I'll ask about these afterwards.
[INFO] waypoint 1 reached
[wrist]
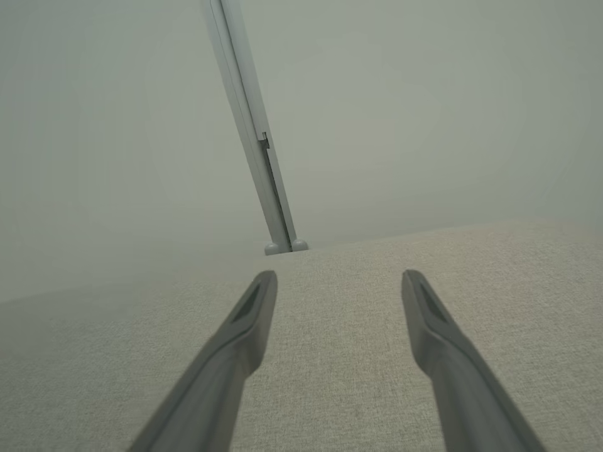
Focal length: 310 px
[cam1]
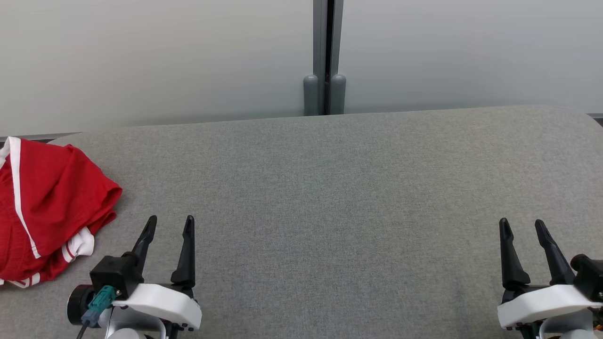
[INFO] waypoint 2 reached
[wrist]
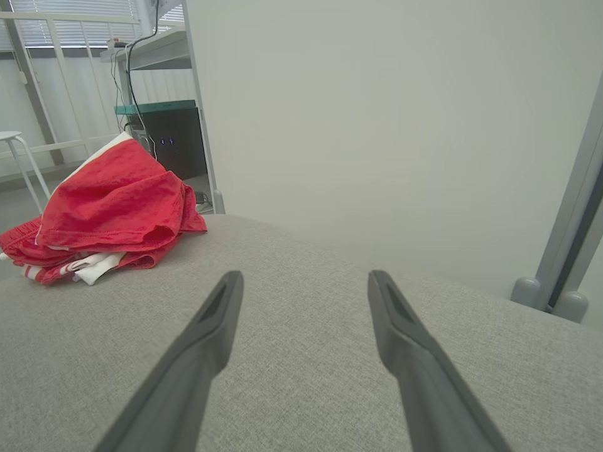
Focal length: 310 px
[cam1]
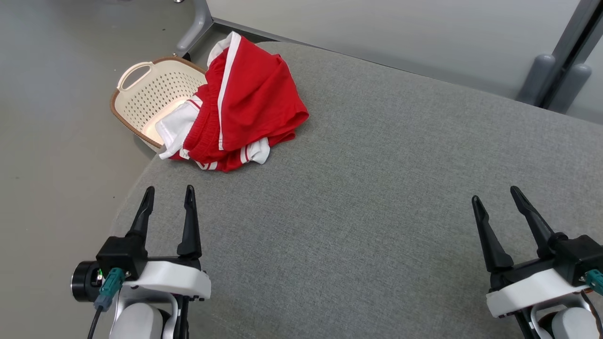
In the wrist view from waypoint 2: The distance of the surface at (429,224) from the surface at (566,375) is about 45.5 centimeters.
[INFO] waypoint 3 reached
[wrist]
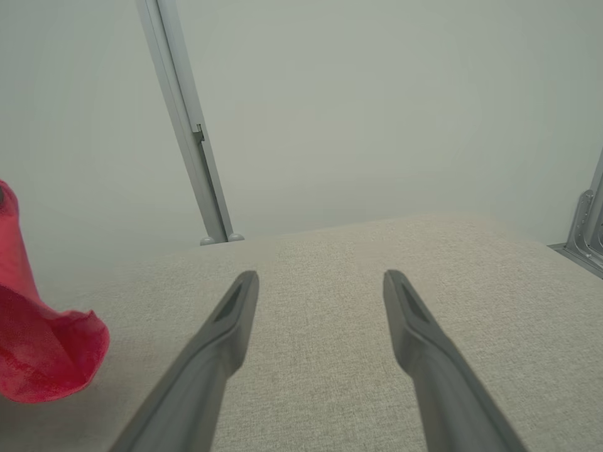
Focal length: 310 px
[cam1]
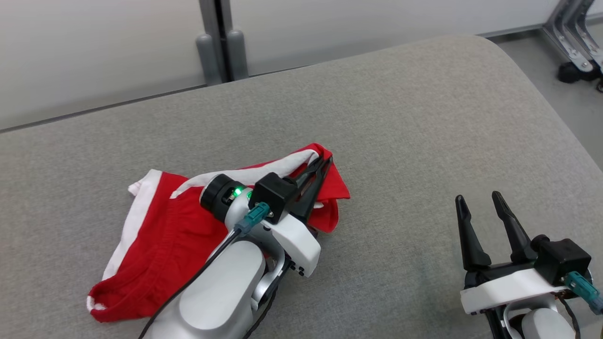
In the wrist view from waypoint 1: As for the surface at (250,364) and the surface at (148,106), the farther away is the surface at (148,106).
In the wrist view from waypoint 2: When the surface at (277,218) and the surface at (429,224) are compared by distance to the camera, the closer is the surface at (429,224).
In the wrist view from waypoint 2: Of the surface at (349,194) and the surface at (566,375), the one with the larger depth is the surface at (349,194).
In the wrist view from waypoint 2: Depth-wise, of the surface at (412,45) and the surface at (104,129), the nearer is the surface at (412,45).
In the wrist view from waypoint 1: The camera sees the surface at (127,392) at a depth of 25.5 centimeters.
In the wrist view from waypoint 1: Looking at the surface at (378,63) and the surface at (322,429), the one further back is the surface at (378,63).
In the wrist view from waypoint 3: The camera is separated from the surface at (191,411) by 5.9 centimeters.
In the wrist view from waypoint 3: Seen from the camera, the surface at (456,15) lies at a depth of 61.7 centimeters.
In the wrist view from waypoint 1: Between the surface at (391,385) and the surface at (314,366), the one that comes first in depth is the surface at (391,385).
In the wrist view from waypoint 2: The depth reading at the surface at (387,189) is 68.2 centimeters.
